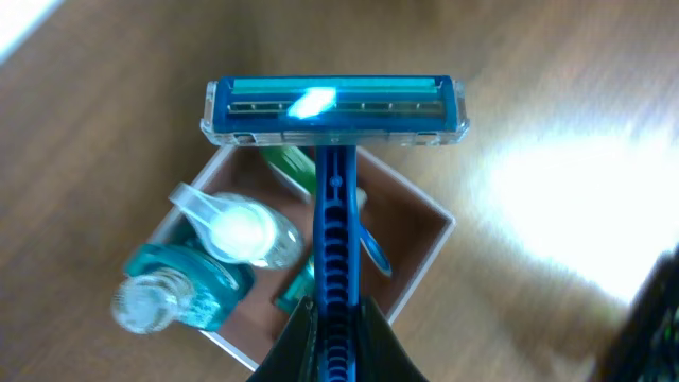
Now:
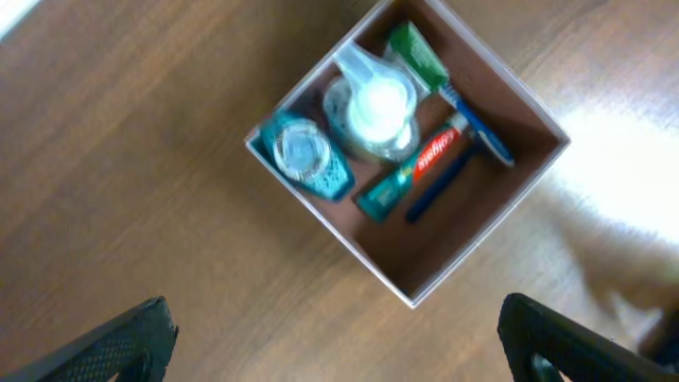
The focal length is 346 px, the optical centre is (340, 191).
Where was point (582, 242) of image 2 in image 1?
[505, 301]
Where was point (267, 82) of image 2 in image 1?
[167, 191]
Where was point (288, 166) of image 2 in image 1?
[131, 322]
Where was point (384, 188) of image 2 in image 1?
[299, 284]
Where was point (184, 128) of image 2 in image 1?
[84, 250]
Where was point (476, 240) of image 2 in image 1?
hidden
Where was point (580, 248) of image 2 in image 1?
[504, 308]
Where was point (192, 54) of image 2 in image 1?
[87, 174]
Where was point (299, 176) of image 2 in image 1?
[146, 330]
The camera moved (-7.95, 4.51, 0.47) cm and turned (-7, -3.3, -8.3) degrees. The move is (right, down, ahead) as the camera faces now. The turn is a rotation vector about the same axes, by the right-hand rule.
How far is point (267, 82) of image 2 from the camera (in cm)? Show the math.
Match in image 1: (167, 191)
Lens distortion: small
With the camera's turn undone = (167, 191) rotated by (7, 3.3, 8.3) degrees = (194, 126)
Disparity in x = 194 - 267 = -73 px
Pixels from centre = 194 - 340 = -146 px
Depth = (focal length · move right - pixels from centre · move ahead) / disparity = (346 · (-7.95) - (-146) · 0.47) / (-73) = (-2750.7 - (-68.62)) / (-73) = -2682.08 / (-73) = 36.7 cm
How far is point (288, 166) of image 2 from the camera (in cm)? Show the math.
Match in image 1: (131, 322)
Lens distortion: small
With the camera's turn undone = (131, 322) rotated by (7, 3.3, 8.3) degrees = (151, 245)
Disparity in x = 151 - 288 = -137 px
Pixels from centre = 151 - 340 = -189 px
Depth = (focal length · move right - pixels from centre · move ahead) / disparity = (346 · (-7.95) - (-189) · 0.47) / (-137) = (-2750.7 - (-88.83)) / (-137) = -2661.87 / (-137) = 19.4 cm
